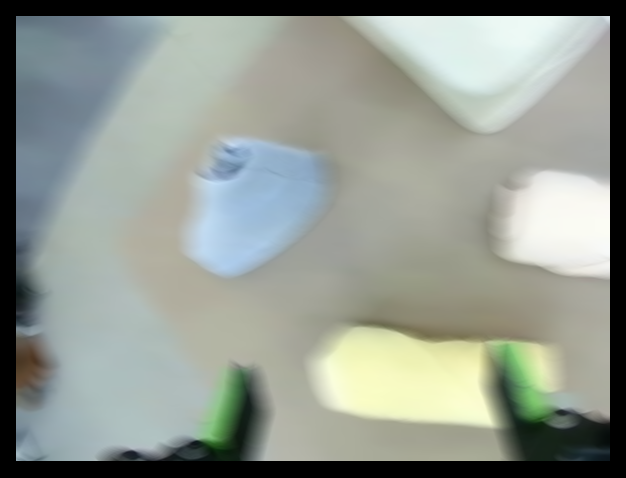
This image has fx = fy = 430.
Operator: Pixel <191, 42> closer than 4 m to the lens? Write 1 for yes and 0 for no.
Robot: 1
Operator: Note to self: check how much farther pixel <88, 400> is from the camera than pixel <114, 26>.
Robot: About 0.32 m.
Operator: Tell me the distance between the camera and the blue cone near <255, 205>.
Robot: The blue cone near <255, 205> sits about 0.35 m away.
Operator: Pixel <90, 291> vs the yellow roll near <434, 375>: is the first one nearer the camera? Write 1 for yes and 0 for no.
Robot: 0
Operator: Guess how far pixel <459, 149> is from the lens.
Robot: The camera is 0.40 m from pixel <459, 149>.
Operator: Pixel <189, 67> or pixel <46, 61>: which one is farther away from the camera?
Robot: Pixel <46, 61> is the more distant one.
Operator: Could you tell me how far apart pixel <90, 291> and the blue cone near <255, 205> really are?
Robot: Looks like 1.89 m.
